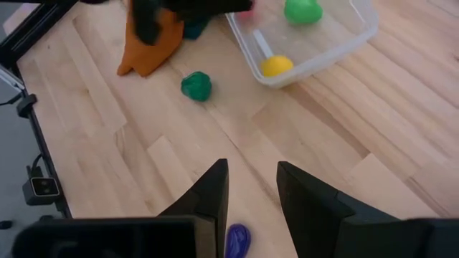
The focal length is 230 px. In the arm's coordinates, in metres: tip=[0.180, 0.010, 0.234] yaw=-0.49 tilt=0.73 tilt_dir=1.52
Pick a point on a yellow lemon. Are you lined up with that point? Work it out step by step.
Yellow lemon: pixel (277, 64)
Going straight down, the gripper lands at: (298, 192)
Offset right in the picture ~ -0.011 m
Offset up in the picture ~ 0.182 m
Picture right, in the arm's axes = (cos(yaw), sin(yaw)) = (cos(-0.49), sin(-0.49)) = (0.882, -0.471)
Picture up, in the arm's axes = (-sin(yaw), cos(yaw)) = (0.471, 0.882)
Move = offset right * picture right + offset up * picture up = -0.011 * (0.882, -0.471) + 0.182 * (0.471, 0.882) = (0.076, 0.166) m
New position = tip + move = (0.180, 0.010) + (0.076, 0.166) = (0.256, 0.176) m
Distance to move = sqrt(0.076**2 + 0.166**2) = 0.183 m
Lined up (within 0.02 m)? 0.183 >= 0.02, so no
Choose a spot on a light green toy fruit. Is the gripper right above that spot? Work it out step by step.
Light green toy fruit: pixel (303, 11)
Going straight down, the gripper lands at: (298, 192)
Offset right in the picture ~ 0.033 m
Offset up in the picture ~ 0.267 m
Picture right, in the arm's axes = (cos(yaw), sin(yaw)) = (cos(-0.49), sin(-0.49)) = (0.882, -0.471)
Picture up, in the arm's axes = (-sin(yaw), cos(yaw)) = (0.471, 0.882)
Move = offset right * picture right + offset up * picture up = 0.033 * (0.882, -0.471) + 0.267 * (0.471, 0.882) = (0.155, 0.220) m
New position = tip + move = (0.180, 0.010) + (0.155, 0.220) = (0.335, 0.230) m
Distance to move = sqrt(0.155**2 + 0.220**2) = 0.269 m
Lined up (within 0.02 m)? 0.269 >= 0.02, so no
